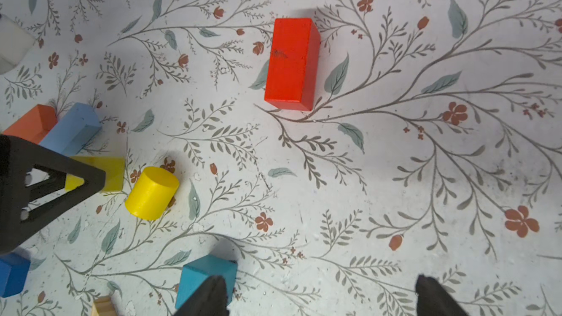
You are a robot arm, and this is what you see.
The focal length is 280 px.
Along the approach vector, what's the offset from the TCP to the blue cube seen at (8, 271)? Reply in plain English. 5.0 inches.
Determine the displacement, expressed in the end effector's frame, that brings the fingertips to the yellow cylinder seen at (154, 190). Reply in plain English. Move 5.2 inches left, 2.1 inches down and 4.8 inches forward.
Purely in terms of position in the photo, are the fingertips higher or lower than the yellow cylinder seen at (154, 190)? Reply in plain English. The fingertips are lower in the photo.
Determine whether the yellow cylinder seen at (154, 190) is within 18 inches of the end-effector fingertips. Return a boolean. true
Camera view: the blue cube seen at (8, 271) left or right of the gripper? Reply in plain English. That's left.
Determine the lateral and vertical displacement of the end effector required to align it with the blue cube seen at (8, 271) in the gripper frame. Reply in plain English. Aligning the claw with the blue cube seen at (8, 271) in gripper coordinates takes 11.7 inches left and 5.7 inches down.
